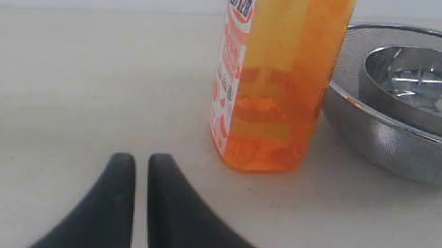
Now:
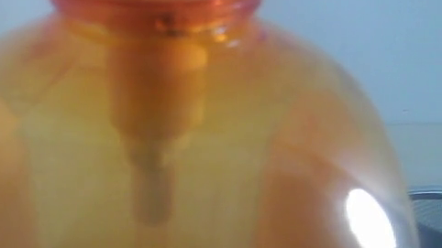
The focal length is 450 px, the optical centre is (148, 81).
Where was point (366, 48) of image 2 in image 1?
out of view
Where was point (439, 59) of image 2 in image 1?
out of view
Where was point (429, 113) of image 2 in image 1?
[394, 6]
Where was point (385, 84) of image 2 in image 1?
out of view
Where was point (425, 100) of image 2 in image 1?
out of view
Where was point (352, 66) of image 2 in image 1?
out of view
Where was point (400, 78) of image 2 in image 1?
out of view
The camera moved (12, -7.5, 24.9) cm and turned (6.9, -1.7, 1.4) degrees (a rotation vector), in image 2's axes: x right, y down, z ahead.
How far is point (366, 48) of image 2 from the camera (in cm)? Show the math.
Match in image 1: out of view, so can't triangulate
Depth: about 42.1 cm
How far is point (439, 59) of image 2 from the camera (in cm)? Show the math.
Match in image 1: out of view, so can't triangulate
Depth: about 43.0 cm
